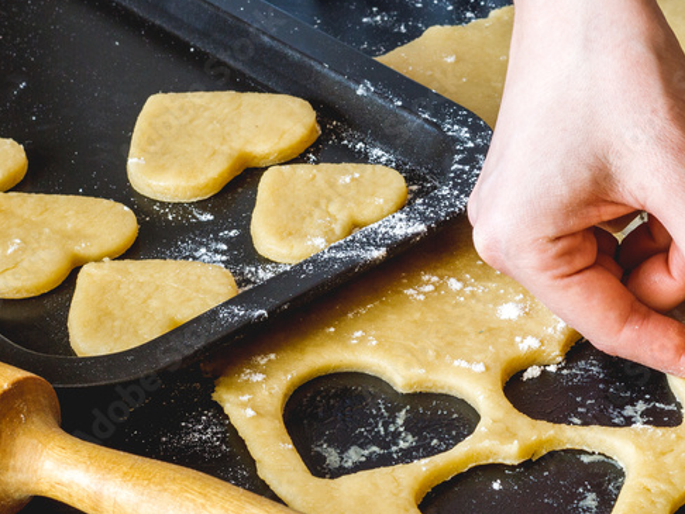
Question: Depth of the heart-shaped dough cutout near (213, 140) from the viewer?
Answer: 59.0 centimeters

